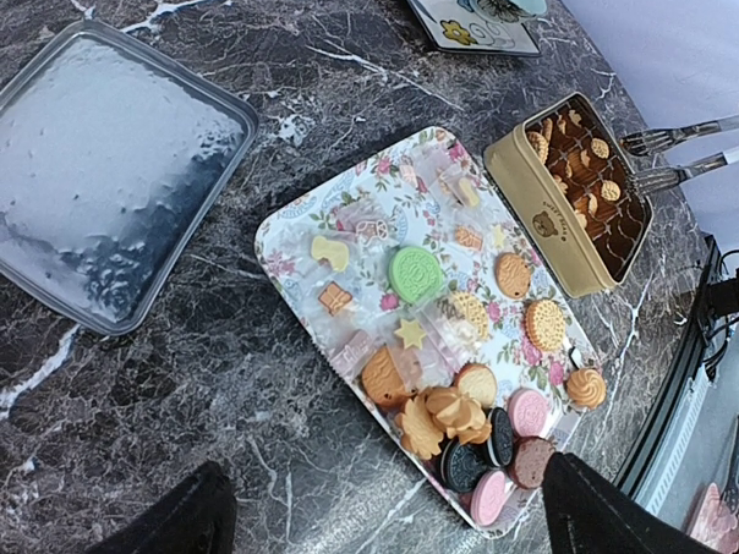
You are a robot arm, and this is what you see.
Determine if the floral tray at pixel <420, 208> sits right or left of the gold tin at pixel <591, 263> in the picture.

Left.

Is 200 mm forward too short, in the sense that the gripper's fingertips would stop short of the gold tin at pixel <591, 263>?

Yes.

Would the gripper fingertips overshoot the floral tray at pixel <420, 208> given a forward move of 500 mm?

Yes.

